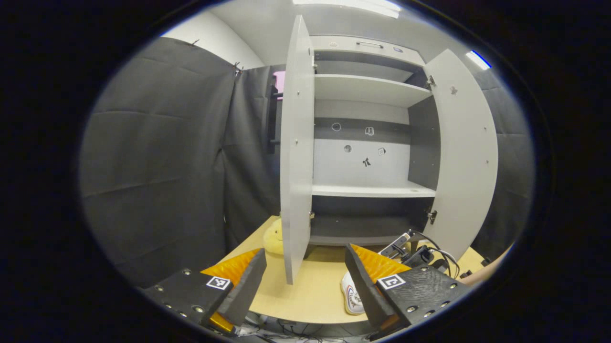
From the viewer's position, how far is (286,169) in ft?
0.68

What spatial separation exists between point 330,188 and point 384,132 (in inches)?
17.21

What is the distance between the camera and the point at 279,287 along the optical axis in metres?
0.33

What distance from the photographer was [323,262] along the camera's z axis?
47.1 cm

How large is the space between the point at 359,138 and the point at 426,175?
0.36 m

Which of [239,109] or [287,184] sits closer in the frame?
[287,184]

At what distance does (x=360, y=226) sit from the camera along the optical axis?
1.889ft

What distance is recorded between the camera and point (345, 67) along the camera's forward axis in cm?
53.7

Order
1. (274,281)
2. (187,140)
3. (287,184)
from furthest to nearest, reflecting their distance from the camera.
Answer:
(187,140)
(274,281)
(287,184)

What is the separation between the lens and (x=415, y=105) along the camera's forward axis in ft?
1.70

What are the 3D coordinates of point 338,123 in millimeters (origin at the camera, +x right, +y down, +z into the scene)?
(153, -268, 665)

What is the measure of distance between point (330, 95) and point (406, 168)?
1.797 feet

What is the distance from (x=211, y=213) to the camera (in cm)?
83.8

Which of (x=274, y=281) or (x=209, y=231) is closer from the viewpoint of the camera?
(x=274, y=281)

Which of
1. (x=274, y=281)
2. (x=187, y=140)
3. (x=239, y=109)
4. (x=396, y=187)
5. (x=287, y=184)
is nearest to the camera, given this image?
(x=287, y=184)

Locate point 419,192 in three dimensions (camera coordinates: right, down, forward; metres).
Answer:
(0.388, 0.074, 0.411)

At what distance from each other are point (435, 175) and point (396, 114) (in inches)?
15.90

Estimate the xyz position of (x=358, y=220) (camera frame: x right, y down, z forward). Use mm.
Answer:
(238, 239, 629)

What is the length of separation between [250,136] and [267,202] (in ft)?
1.59

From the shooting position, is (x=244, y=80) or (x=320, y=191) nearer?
(x=320, y=191)

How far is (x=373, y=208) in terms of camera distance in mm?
682

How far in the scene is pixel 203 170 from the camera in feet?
2.48

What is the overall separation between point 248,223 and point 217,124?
795 millimetres
